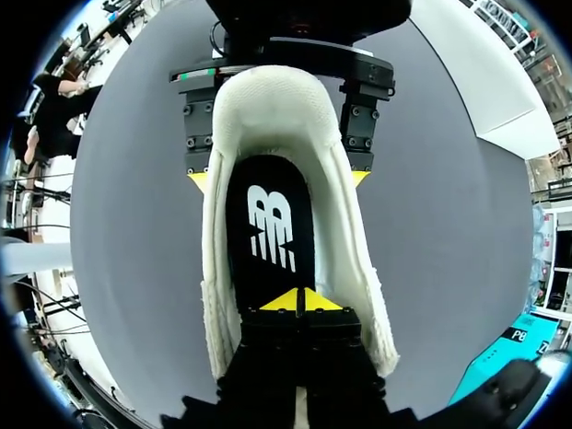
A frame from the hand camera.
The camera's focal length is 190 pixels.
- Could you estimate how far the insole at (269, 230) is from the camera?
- 12.2 cm.
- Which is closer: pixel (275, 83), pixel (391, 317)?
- Pixel (275, 83).
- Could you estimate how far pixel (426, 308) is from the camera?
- 15.7 cm.
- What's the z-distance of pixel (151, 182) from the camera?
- 16.9 cm.
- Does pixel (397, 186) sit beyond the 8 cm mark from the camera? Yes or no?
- Yes.
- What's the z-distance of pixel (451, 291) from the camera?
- 15.8 cm.
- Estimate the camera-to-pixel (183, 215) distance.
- 16.6 cm.
